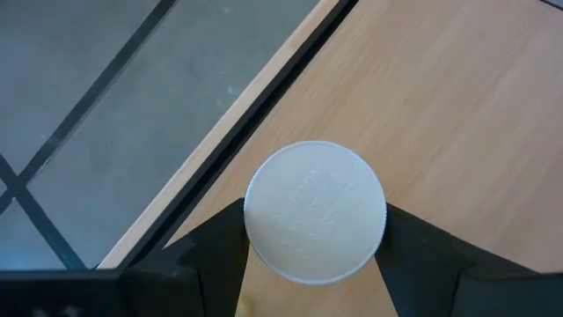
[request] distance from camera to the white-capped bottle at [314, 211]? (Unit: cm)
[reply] I'd say 8.4 centimetres.
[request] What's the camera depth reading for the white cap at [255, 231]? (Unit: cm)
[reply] I'd estimate 8.6 centimetres.
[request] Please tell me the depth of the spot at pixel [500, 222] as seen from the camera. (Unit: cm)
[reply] It's roughly 13.7 centimetres from the lens.
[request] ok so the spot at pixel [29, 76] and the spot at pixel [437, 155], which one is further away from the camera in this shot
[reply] I'd go with the spot at pixel [29, 76].
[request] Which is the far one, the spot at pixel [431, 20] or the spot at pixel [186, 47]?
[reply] The spot at pixel [186, 47].
